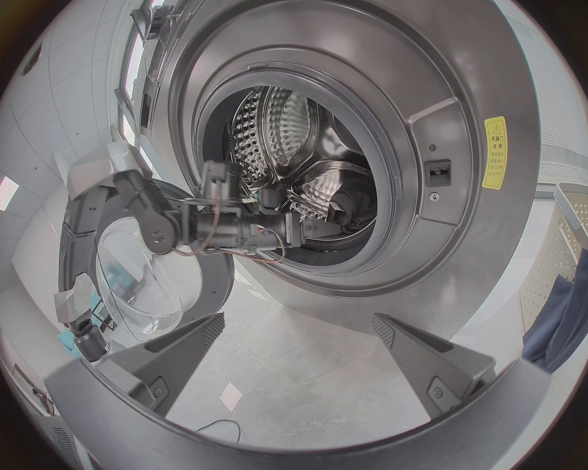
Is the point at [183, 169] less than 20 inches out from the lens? Yes
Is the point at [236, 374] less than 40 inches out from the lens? Yes
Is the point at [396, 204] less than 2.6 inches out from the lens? No
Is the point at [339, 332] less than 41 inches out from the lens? Yes
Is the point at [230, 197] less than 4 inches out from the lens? No
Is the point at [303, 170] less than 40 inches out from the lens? Yes
